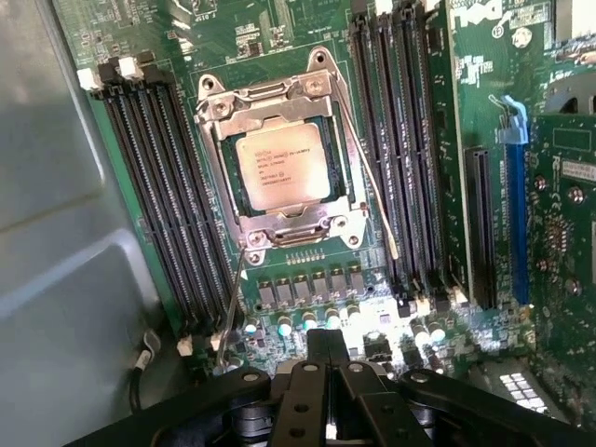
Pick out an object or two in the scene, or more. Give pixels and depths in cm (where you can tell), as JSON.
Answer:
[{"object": "green motherboard", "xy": [280, 38], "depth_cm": 17.3}, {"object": "cpu", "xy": [281, 165], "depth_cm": 18.4}, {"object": "thin wire lever", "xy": [370, 178]}]

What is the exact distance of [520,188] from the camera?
18.0cm

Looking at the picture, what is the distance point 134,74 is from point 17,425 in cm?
14.2

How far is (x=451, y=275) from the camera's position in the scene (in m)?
0.197

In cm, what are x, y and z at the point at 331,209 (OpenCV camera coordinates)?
(1.7, -1.0, 18.9)

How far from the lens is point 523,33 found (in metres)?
0.168

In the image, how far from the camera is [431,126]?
0.177 m

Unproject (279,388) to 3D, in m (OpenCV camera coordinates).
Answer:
(-0.005, 0.046, 0.104)

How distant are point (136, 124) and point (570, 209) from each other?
0.202 meters

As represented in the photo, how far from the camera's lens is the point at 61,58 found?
173 mm

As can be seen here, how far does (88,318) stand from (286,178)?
112 millimetres

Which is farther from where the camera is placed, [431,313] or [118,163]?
[431,313]

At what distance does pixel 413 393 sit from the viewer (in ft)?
0.311

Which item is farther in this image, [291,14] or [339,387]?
[291,14]

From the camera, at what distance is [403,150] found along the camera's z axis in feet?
0.603

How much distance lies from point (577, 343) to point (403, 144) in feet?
0.391

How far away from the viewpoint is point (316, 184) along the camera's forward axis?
0.613ft

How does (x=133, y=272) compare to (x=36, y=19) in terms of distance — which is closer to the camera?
(x=36, y=19)
